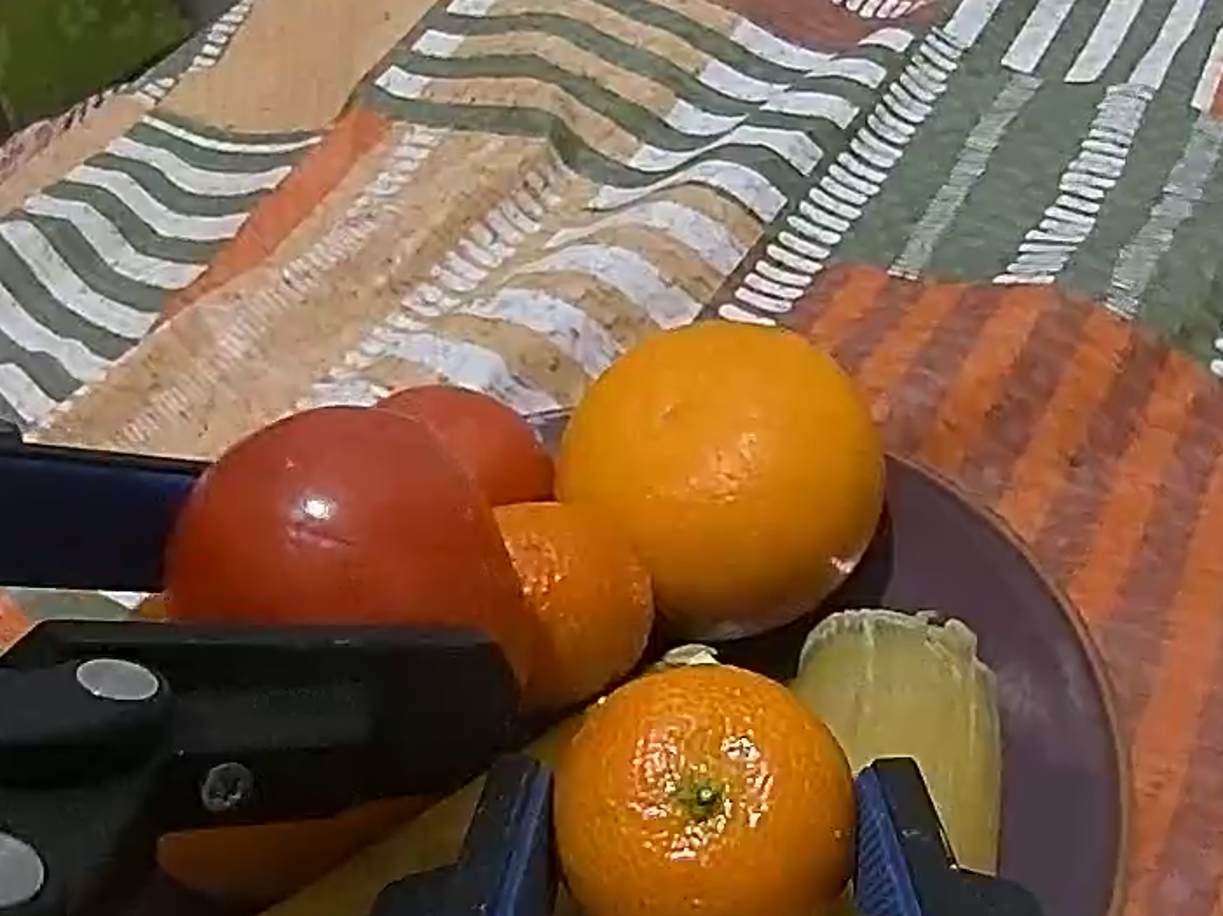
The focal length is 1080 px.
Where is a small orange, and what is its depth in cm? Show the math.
Position in the image: (702, 796)
Opposite edges: (555, 819), (852, 819)
Span in the image = 852 - 555 = 297 px
True span: about 3.1 cm
Depth = focal length * true span / span in the image = 1080 * 3.1 / 297 = 11.3 cm
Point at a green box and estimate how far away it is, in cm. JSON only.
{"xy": [51, 9], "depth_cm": 114.2}
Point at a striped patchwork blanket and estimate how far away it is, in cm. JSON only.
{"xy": [1215, 222], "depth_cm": 27.6}
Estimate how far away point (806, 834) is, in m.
0.107
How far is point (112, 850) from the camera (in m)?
0.062
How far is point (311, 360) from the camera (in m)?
0.301
